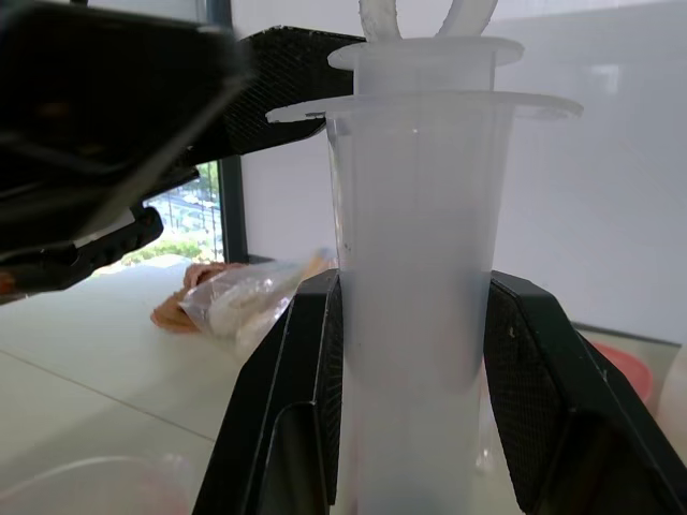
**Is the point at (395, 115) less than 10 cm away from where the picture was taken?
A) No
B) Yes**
B

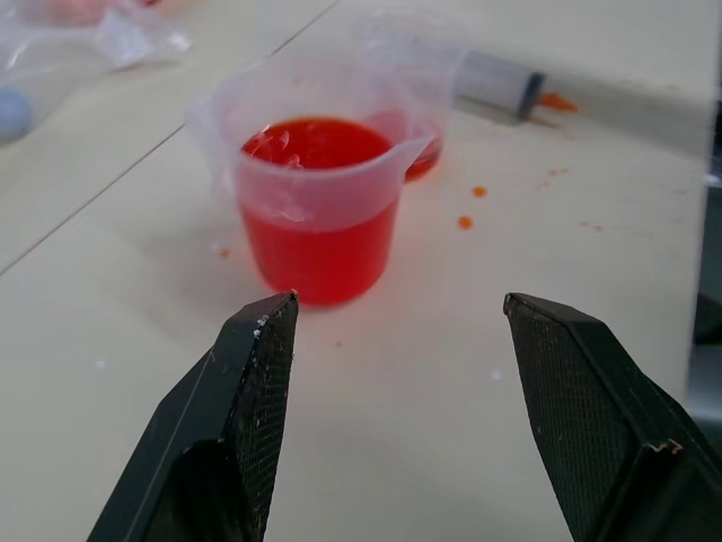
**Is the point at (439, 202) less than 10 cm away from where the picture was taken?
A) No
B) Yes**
A

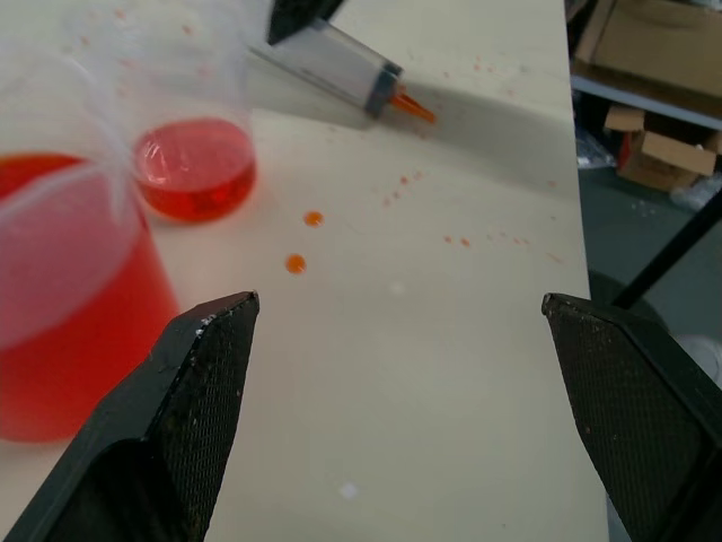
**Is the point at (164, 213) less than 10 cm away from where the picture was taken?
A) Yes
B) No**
B

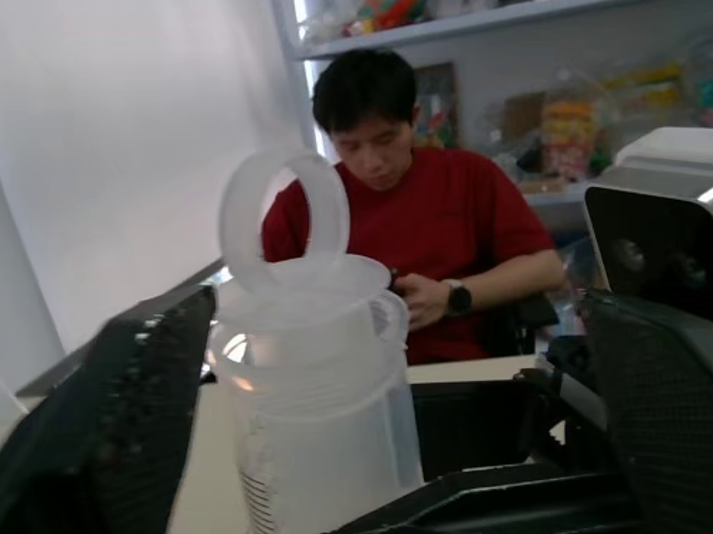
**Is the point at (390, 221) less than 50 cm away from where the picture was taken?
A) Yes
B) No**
B

